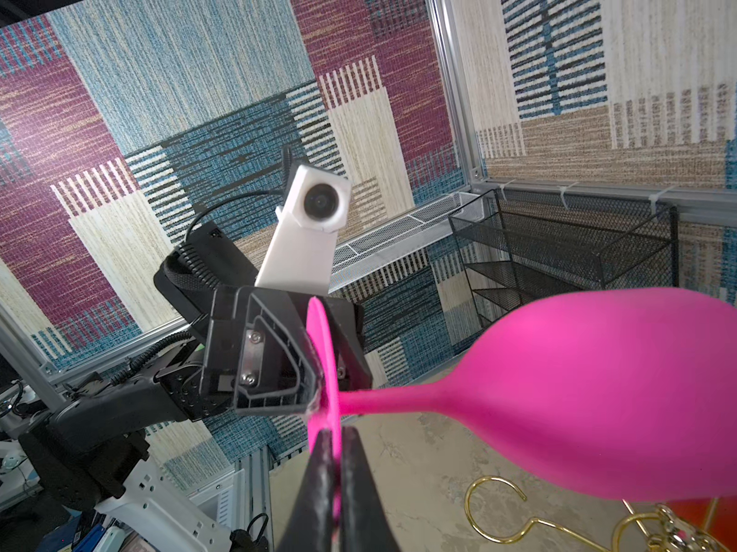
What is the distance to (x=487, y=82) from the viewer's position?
65.2 centimetres

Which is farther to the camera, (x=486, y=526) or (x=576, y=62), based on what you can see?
(x=486, y=526)

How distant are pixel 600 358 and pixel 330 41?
0.70 meters

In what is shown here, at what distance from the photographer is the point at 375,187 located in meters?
0.73

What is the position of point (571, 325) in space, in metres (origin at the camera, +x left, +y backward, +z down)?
(-0.077, -0.129, 0.018)

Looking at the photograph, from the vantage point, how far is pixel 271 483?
0.71 meters

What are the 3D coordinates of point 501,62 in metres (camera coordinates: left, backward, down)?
(-0.242, -0.602, -0.371)

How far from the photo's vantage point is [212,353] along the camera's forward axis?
0.587 ft

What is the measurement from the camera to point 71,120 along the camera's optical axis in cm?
49.1

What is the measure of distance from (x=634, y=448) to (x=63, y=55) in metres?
0.80

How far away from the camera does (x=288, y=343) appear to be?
0.15m

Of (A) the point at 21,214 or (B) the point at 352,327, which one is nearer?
(B) the point at 352,327

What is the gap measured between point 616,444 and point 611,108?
53.1 cm

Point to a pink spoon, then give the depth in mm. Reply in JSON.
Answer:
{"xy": [617, 397], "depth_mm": 112}

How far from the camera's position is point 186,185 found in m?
0.58

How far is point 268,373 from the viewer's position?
16.7 centimetres

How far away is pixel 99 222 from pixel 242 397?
0.61 metres

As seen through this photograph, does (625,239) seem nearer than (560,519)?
Yes
